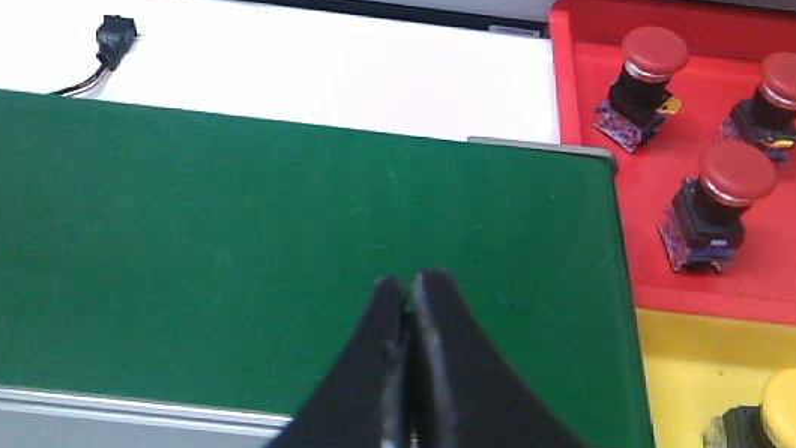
> Turned upside down by a half turn, would the image show the yellow tray at (708, 364) in its left half?
yes
> Would someone who claims the yellow tray at (708, 364) lies right of the image centre be mistaken?
no
